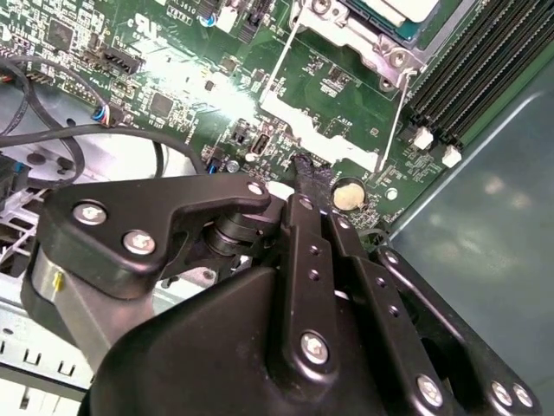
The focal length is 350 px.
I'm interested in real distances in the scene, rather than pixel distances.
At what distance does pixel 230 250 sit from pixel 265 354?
4.8cm

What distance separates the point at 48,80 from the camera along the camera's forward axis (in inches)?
7.37

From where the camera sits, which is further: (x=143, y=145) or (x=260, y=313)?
(x=143, y=145)

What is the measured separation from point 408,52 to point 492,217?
0.10m

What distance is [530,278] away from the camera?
0.22 meters

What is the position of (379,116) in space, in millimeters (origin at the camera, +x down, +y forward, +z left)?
(-50, 191, -58)

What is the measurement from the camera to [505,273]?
219 millimetres

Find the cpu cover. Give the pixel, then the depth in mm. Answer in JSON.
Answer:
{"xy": [325, 139], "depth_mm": 200}

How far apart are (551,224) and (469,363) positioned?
152 millimetres

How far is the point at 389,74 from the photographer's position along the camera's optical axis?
17.3 cm

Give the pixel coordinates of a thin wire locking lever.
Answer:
[396, 119]

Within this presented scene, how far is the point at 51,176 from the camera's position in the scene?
8.87 inches

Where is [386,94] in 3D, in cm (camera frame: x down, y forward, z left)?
(-6.0, 18.4, -6.0)

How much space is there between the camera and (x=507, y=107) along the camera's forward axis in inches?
7.21

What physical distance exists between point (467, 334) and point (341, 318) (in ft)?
0.13

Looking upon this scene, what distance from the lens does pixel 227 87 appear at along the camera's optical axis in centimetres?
18.6

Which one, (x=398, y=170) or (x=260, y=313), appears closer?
(x=260, y=313)

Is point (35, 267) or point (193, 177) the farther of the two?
point (193, 177)

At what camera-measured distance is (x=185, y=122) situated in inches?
7.78
